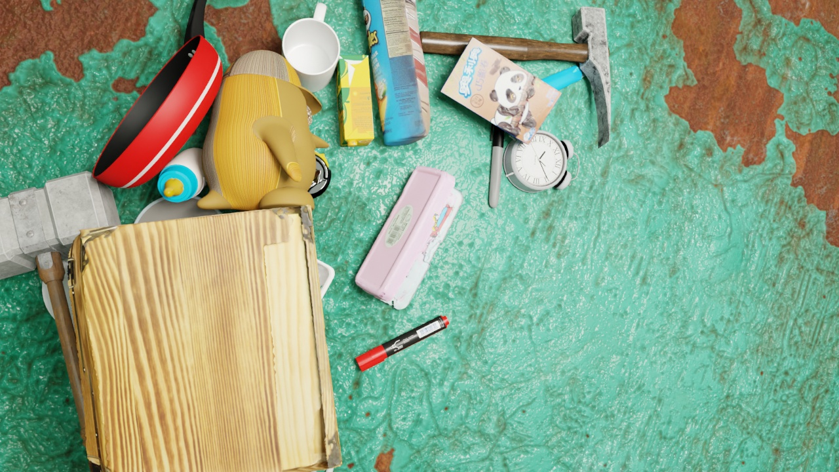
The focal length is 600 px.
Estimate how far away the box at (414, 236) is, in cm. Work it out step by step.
Edges: (446, 172), (377, 298)
Real size ≈ 20.7 cm
Size in pixels = √((446 − 377)² + (298 − 172)²) = 144 px
Distance from the camera = focal length × real size / size in pixels = 600 × 20.7 / 144 = 86.2 cm
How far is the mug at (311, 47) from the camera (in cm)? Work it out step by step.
Edges: (292, 22), (329, 82)
Real size ≈ 9.5 cm
Size in pixels = √((329 − 292)² + (82 − 22)²) = 70 px
Distance from the camera = focal length × real size / size in pixels = 600 × 9.5 / 70 = 81.4 cm
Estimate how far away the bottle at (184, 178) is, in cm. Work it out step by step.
Edges: (182, 151), (182, 202)
Real size ≈ 6.3 cm
Size in pixels = 202 − 151 = 51 px
Distance from the camera = focal length × real size / size in pixels = 600 × 6.3 / 51 = 74.1 cm
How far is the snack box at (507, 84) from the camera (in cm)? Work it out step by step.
Edges: (456, 63), (545, 118)
Real size ≈ 15.1 cm
Size in pixels = √((545 − 456)² + (118 − 63)²) = 105 px
Distance from the camera = focal length × real size / size in pixels = 600 × 15.1 / 105 = 86.3 cm
